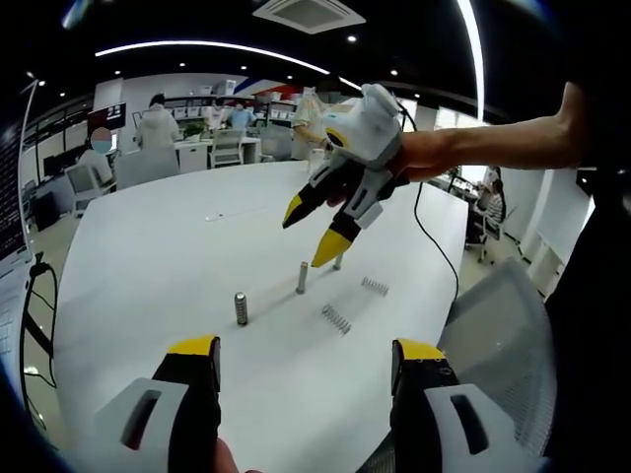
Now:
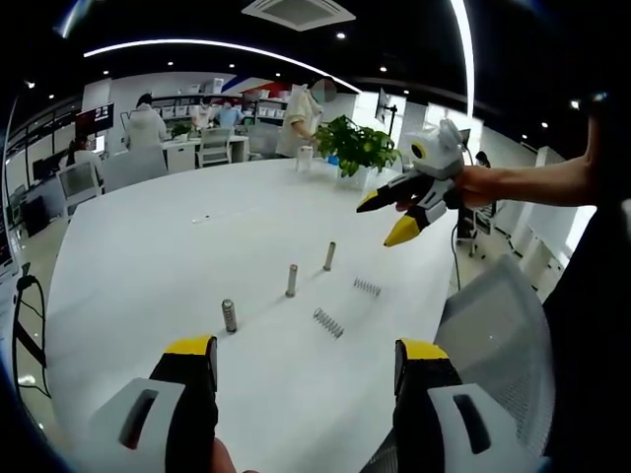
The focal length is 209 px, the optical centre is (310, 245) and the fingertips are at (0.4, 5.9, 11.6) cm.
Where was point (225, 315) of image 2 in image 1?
[237, 308]
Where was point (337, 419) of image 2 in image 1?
[338, 417]
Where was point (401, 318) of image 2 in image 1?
[406, 317]
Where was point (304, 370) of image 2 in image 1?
[310, 364]
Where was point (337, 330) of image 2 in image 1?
[344, 327]
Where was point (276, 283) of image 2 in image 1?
[286, 280]
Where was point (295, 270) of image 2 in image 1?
[305, 267]
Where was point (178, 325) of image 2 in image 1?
[188, 319]
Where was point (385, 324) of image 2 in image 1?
[390, 323]
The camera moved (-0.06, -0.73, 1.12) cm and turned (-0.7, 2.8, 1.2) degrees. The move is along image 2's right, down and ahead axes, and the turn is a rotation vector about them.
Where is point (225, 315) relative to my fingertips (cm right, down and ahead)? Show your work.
Same point in image 1: (237, 308)
Lens distortion: small
Without the rotation = (237, 308) rotated by (0.7, -2.8, -1.2) degrees = (227, 308)
Parallax in y = 308 - 315 = -7 px, too small to triangulate
Depth by eye ~ 23.4 cm
Right of the camera ~ -10.6 cm
Down from the camera ~ 8.7 cm
Offset = (right, down, depth) - fingertips = (-10.6, 8.7, 23.4) - (0.4, 5.9, 11.6) = (-11.0, 2.8, 11.8) cm
Would the fingertips close on that exact spot? no
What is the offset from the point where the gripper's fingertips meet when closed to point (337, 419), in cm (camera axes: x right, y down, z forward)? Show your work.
Same point in image 1: (338, 417)
Lens distortion: too large to triangulate
Depth by eye ~ 17.3 cm
Right of the camera ~ 3.0 cm
Down from the camera ~ 19.5 cm
Offset = (right, down, depth) - fingertips = (3.0, 19.5, 17.3) - (0.4, 5.9, 11.6) = (2.6, 13.6, 5.7) cm
Would the fingertips close on that exact spot? no
